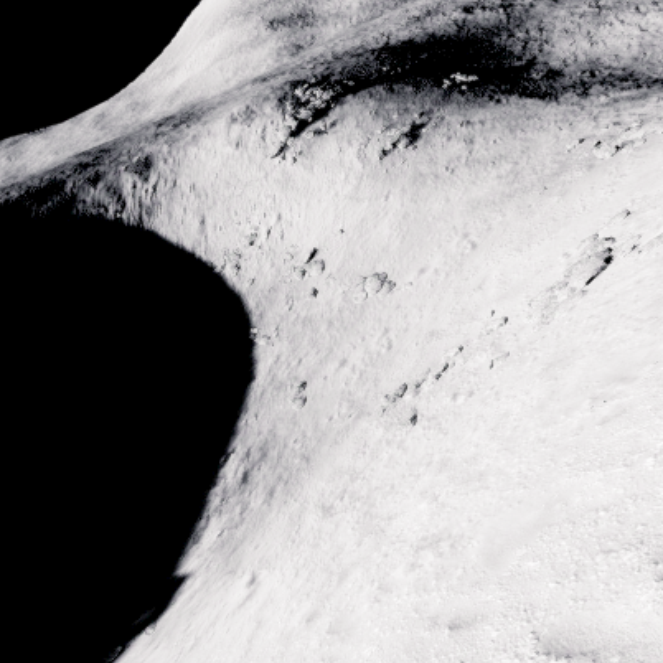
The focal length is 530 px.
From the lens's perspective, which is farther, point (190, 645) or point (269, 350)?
point (269, 350)

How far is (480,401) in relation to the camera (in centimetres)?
1605

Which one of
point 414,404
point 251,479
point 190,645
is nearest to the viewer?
point 190,645

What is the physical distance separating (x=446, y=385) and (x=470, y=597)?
14.6 meters

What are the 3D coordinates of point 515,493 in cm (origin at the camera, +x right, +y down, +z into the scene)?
(287, 258, 837)

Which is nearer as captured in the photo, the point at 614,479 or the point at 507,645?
the point at 507,645

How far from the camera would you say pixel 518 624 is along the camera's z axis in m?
5.14

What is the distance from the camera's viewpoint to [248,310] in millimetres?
48515

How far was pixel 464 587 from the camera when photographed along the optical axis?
670 cm

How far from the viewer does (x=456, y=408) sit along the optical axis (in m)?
17.6

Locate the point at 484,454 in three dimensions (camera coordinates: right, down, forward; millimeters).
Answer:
(3285, 2708, 11615)

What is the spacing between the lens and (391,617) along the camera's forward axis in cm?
750

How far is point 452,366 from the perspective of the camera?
22.0 meters

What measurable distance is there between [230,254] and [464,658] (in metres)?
52.2

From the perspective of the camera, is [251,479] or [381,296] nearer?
[251,479]

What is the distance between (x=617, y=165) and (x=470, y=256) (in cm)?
809

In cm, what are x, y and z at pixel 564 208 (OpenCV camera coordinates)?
(1137, -591, 2797)

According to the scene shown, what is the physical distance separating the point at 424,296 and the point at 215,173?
37.1 meters

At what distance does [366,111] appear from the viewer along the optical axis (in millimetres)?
56187

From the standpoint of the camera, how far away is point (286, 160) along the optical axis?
56.9 metres

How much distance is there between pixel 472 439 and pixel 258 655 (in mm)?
7166

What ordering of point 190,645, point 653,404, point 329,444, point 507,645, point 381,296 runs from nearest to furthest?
point 507,645 < point 653,404 < point 190,645 < point 329,444 < point 381,296

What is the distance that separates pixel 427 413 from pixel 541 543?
43.3 ft
